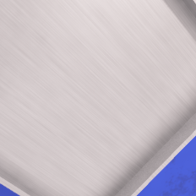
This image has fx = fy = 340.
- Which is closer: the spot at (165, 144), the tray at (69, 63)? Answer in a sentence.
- Checking the spot at (165, 144) against the tray at (69, 63), the one with less depth is the tray at (69, 63).
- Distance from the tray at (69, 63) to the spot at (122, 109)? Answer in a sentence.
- The tray at (69, 63) lies at a distance from the spot at (122, 109) of about 72 millimeters.
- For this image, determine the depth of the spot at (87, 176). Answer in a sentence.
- Along the camera's viewing axis, the spot at (87, 176) is 334 millimeters out.
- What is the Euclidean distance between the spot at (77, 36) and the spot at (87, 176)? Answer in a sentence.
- Measured point to point, the spot at (77, 36) and the spot at (87, 176) are 139 millimeters apart.
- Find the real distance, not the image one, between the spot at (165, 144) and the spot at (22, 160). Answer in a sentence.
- The distance from the spot at (165, 144) to the spot at (22, 160) is 148 millimeters.
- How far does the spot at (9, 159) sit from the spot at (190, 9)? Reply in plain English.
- Straight-line distance, the spot at (190, 9) to the spot at (9, 159): 208 millimeters.
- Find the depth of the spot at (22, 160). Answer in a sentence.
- The spot at (22, 160) appears at a camera distance of 300 millimeters.
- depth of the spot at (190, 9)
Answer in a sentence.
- The depth of the spot at (190, 9) is 312 millimeters.
